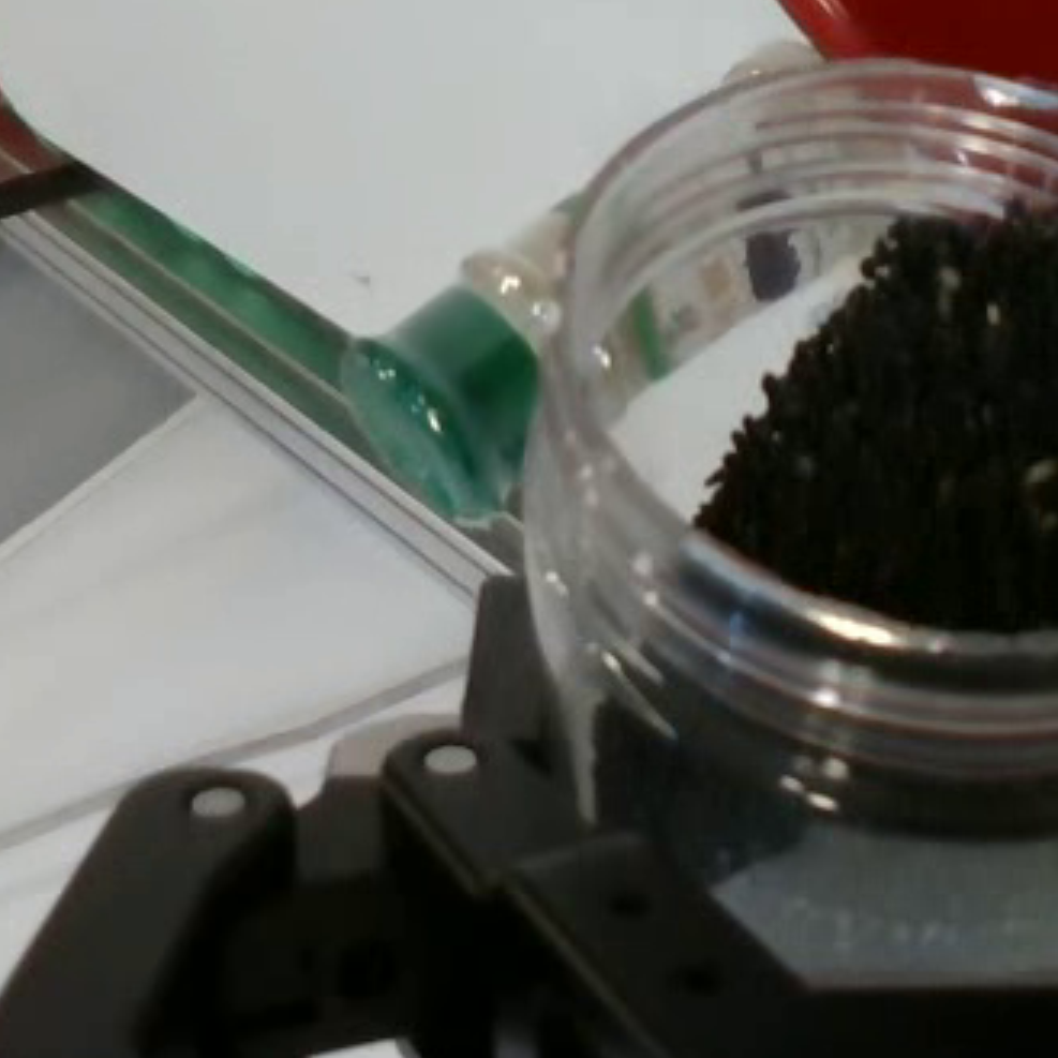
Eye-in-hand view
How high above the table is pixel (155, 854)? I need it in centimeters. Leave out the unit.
18.1

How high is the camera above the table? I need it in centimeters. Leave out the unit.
18.5

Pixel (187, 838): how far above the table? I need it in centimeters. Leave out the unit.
17.9

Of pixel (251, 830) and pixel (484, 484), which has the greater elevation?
pixel (251, 830)

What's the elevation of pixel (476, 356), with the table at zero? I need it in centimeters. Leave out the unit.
8.7

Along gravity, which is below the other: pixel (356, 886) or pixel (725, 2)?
pixel (725, 2)

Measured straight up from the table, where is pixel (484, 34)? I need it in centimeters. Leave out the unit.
0.0

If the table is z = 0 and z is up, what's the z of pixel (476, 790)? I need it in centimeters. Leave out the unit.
16.2

